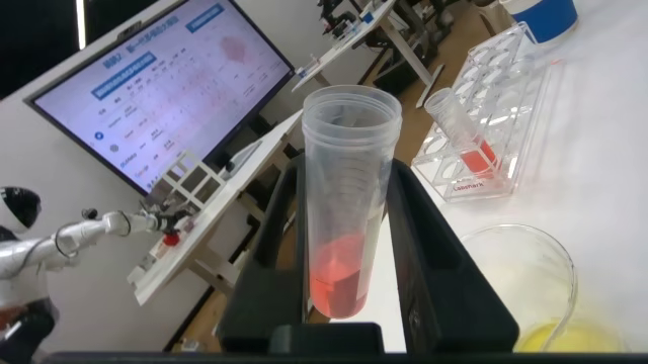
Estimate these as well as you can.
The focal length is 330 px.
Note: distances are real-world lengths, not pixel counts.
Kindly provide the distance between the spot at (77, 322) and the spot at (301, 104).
approx. 2.88 m

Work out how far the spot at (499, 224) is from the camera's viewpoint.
approx. 0.32 m

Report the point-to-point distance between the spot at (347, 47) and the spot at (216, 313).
approx. 2.31 m

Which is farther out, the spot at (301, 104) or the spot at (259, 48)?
the spot at (301, 104)

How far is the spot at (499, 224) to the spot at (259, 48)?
approx. 3.38 m

